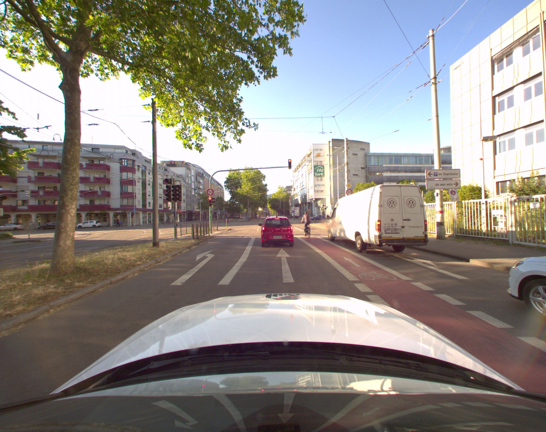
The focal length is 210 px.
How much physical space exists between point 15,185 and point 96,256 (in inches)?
2256

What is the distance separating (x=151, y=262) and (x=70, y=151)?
352 centimetres

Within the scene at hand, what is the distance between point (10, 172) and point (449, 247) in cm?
3110

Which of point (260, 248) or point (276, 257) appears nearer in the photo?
point (276, 257)

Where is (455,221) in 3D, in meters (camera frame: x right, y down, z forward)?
(9.87, 0.32, 11.06)

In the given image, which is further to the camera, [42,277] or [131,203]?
[131,203]

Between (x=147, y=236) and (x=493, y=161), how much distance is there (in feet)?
125

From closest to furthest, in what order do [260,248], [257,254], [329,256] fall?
1. [329,256]
2. [257,254]
3. [260,248]

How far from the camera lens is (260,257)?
7707mm

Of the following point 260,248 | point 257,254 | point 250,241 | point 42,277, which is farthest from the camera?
point 250,241

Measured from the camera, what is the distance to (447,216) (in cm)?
1304

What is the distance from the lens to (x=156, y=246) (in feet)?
31.0

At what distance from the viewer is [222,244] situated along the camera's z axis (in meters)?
11.3

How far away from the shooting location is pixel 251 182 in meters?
68.1

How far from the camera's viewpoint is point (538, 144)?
1988cm

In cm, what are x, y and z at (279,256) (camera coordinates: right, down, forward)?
(25, 144, 760)

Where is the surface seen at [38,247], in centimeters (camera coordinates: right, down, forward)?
(-1391, 184, 1303)

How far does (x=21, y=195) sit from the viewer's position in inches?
1704

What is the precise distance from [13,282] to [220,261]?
4414 mm

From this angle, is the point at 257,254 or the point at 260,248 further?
the point at 260,248

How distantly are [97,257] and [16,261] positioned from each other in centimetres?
427

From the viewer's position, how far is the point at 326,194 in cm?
7131

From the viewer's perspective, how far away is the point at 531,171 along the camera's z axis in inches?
680
